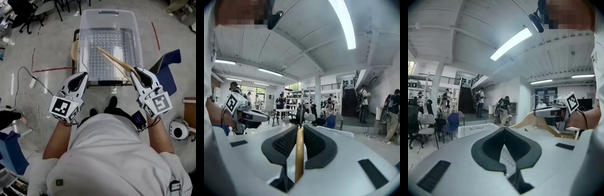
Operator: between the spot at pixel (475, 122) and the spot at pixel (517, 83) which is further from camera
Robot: spot at pixel (517, 83)
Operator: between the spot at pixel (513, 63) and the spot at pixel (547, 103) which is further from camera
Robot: spot at pixel (547, 103)
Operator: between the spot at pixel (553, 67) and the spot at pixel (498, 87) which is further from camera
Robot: spot at pixel (498, 87)
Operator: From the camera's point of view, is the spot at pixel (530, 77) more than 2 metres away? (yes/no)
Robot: Yes
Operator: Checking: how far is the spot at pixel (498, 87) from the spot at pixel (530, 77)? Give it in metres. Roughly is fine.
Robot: 2.4
